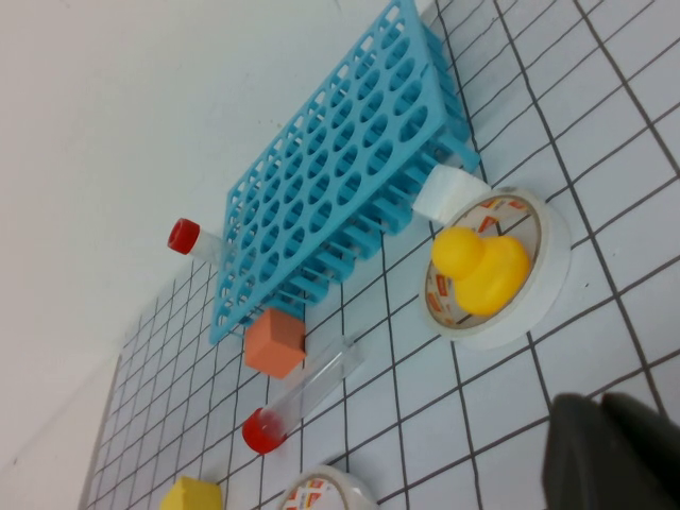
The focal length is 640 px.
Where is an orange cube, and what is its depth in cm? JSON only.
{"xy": [274, 339], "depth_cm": 46.4}
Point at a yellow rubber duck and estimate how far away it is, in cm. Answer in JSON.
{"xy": [487, 268], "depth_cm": 32.8}
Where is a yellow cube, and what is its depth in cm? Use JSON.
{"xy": [189, 494], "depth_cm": 46.2}
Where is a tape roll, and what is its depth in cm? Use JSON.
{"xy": [511, 211], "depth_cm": 36.0}
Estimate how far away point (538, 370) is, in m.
0.31
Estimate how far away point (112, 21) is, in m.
0.61
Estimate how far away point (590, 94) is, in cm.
36.3
